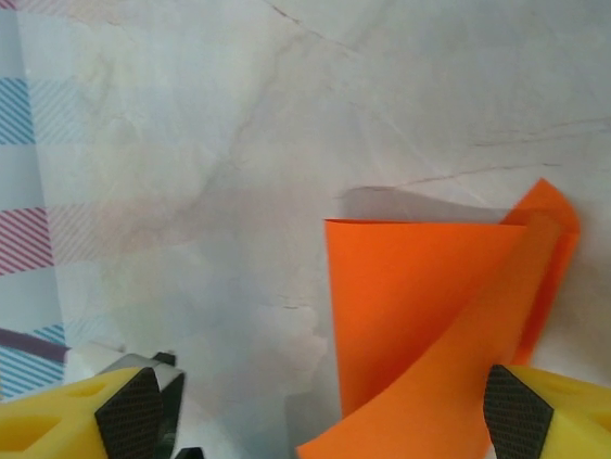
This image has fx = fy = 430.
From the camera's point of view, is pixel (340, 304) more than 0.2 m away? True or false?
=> False
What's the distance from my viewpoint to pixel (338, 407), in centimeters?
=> 16.4 cm
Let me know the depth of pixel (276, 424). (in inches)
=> 7.9 in
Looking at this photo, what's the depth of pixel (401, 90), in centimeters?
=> 12.2 cm
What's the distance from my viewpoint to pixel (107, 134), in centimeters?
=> 32.5 cm
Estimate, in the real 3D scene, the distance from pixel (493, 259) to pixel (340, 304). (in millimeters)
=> 61 mm
